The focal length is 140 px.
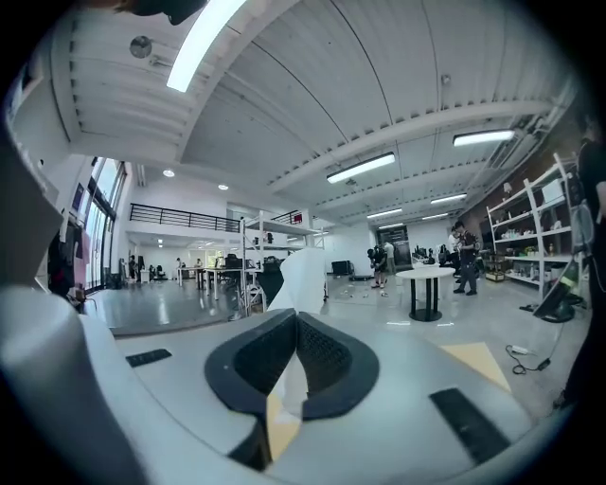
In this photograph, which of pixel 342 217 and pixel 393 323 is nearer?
pixel 393 323

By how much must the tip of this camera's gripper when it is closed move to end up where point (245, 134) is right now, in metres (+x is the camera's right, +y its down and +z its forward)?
(-0.738, -1.521, 1.536)

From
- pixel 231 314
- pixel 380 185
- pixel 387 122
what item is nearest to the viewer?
pixel 387 122

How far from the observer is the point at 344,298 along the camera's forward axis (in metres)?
3.557

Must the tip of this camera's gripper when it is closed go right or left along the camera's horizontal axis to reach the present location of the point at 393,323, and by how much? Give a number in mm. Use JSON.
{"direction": "right", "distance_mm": 1468}

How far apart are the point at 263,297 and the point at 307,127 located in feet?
8.233

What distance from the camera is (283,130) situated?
1.643m

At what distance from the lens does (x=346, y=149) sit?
192.7 centimetres

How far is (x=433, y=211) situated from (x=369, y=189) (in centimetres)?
323.5

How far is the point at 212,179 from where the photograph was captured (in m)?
2.175

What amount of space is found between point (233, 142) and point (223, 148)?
0.645 ft

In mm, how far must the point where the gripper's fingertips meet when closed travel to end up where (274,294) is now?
1859

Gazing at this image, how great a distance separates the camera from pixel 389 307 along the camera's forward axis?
248.6 cm

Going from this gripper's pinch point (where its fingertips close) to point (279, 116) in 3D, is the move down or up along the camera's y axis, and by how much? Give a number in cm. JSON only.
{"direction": "up", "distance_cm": 158.0}

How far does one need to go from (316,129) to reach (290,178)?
3.736ft

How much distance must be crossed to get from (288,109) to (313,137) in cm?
59.2

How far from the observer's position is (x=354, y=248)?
5.364 meters

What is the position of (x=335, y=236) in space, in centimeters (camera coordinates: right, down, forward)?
(146.8, -21.7, 580.4)

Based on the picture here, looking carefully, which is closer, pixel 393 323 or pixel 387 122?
pixel 387 122

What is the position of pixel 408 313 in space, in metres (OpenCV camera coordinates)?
(1.914, 1.261, 2.026)

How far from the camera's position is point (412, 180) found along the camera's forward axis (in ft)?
9.318

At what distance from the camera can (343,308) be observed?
287.2cm

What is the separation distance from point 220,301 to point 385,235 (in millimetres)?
6072

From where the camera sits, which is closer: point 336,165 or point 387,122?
point 387,122

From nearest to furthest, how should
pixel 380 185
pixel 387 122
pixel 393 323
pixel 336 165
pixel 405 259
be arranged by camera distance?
pixel 387 122 < pixel 393 323 < pixel 336 165 < pixel 380 185 < pixel 405 259

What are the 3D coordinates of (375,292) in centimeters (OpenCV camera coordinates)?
(215.4, 144.7, 370.7)

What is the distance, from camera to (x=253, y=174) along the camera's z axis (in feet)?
8.557
